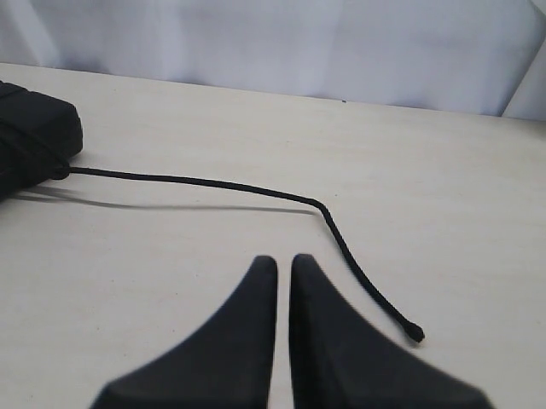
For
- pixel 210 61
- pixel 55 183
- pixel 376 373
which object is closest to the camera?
pixel 376 373

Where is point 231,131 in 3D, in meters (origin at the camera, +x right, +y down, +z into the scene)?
(-0.056, -0.078, 0.588)

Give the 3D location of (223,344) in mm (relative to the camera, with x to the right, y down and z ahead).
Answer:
(-8, 27, 71)

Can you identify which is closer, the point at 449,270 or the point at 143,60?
the point at 449,270

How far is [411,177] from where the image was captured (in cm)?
54.3

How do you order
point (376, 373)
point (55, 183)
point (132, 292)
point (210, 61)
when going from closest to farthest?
point (376, 373) < point (132, 292) < point (55, 183) < point (210, 61)

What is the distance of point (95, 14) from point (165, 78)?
13.6 centimetres

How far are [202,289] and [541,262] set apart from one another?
34.4cm

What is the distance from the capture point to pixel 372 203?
485 millimetres

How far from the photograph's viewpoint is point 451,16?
0.647m

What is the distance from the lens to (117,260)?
0.367m

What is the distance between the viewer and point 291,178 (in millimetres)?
507

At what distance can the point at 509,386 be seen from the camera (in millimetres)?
313

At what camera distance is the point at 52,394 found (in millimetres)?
269

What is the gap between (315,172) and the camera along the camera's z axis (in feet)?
1.726

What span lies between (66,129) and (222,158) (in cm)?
17.5

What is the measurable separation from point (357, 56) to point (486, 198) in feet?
0.996

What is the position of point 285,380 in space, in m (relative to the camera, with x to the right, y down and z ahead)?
(0.009, 0.133, 0.291)

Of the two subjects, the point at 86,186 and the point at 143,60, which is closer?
the point at 86,186

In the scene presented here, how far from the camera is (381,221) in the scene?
0.458 metres

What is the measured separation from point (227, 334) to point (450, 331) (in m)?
0.327

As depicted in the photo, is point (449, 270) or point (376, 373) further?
point (449, 270)

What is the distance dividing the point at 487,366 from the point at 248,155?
1.118 ft
